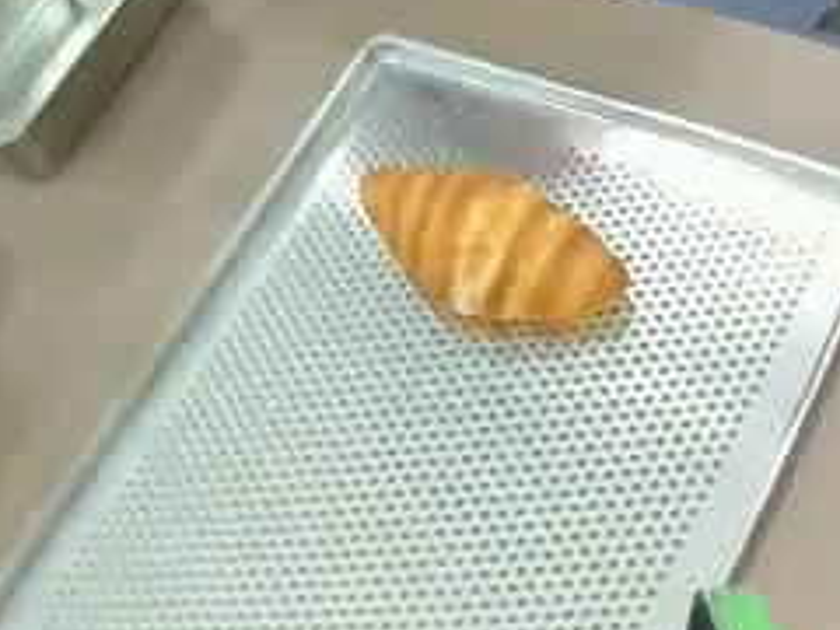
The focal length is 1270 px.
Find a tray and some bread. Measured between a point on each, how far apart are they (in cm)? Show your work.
Tray: at (393, 582), depth ≈ 55.9 cm
Bread: at (488, 246), depth ≈ 58.7 cm
Offset across the image ≈ 15.8 cm
Depth offset = 58.7 − 55.9 = 2.8 cm
Distance = √(offset across the image² + depth offset²) = √(15.8² + 2.8²) = 16.0 cm
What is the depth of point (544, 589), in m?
0.537
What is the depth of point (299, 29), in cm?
75.5
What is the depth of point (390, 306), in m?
0.636
